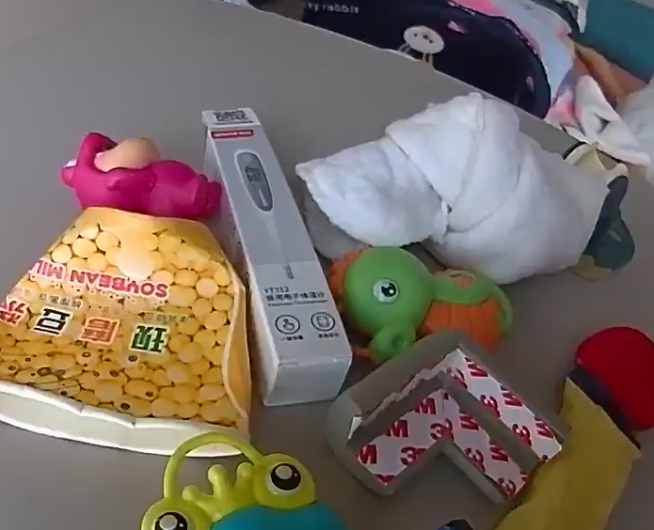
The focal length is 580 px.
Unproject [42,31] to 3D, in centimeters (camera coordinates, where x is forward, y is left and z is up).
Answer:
(39.8, 21.0, 19.7)

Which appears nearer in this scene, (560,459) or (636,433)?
(560,459)

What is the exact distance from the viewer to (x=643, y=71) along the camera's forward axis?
1.603 m

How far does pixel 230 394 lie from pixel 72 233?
77 mm

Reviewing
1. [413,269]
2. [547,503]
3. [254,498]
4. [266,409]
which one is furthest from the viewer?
[413,269]

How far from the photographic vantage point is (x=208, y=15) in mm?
462

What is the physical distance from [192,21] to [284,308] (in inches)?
13.72

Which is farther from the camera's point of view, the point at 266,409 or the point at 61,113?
the point at 61,113

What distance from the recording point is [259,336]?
0.194 meters

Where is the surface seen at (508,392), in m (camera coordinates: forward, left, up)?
(0.183, -0.061, -0.039)

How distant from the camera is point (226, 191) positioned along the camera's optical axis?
239 mm

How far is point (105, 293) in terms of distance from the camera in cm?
19.4

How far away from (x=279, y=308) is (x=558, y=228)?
131 mm

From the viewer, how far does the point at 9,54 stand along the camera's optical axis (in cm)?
37.0

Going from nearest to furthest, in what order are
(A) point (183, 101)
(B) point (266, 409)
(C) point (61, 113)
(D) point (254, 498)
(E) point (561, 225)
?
(D) point (254, 498) < (B) point (266, 409) < (E) point (561, 225) < (C) point (61, 113) < (A) point (183, 101)

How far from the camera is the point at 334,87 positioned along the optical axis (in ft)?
1.270

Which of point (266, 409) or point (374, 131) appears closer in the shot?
point (266, 409)

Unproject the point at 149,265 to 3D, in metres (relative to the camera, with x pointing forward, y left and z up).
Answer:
(0.191, 0.060, 0.001)

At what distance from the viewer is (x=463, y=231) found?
24.5 centimetres

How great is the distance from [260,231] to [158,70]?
21.0 centimetres

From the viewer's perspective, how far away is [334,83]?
39.4 cm

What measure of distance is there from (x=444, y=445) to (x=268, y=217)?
108mm

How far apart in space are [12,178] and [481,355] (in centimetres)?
23.3
